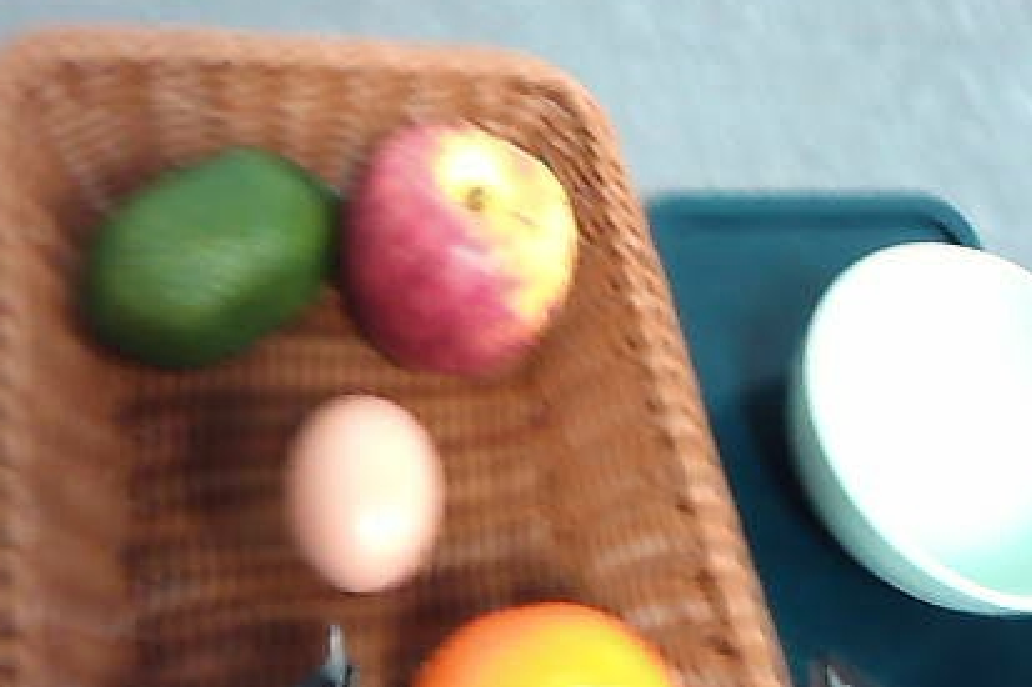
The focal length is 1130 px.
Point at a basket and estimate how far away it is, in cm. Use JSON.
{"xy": [38, 453], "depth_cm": 28.7}
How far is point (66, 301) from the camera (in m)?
0.328
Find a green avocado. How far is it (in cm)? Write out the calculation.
Pixel: (211, 256)
Opposite edges: (89, 309), (335, 210)
Size in pixels = sqrt((335 - 89)**2 + (309 - 210)**2) = 265 px
Physical size ~ 7.6 cm
Depth = focal length * physical size / size in pixels = 1130 * 7.6 / 265 = 32.4 cm
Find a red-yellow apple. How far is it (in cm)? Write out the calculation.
Pixel: (461, 243)
Opposite edges: (461, 126), (461, 373)
Size in pixels = 373 - 126 = 247 px
Physical size ~ 7.7 cm
Depth = focal length * physical size / size in pixels = 1130 * 7.7 / 247 = 35.2 cm
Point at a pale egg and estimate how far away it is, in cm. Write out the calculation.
Pixel: (361, 490)
Opposite edges: (366, 395), (366, 593)
Size in pixels = 593 - 395 = 198 px
Physical size ~ 5.8 cm
Depth = focal length * physical size / size in pixels = 1130 * 5.8 / 198 = 33.1 cm
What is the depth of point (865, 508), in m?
0.362
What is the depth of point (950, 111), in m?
0.555
